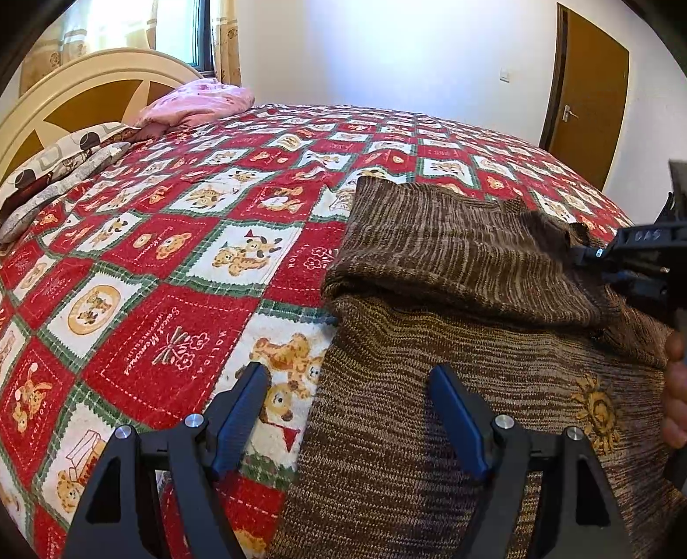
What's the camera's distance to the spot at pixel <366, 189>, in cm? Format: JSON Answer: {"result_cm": 24}
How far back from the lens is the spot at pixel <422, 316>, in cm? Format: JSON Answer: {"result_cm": 14}
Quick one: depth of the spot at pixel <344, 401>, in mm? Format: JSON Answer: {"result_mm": 103}
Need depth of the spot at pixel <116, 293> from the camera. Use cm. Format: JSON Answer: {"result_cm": 15}
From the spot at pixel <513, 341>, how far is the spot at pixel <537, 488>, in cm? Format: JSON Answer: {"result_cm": 8}
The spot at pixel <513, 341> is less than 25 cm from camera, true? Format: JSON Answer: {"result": true}
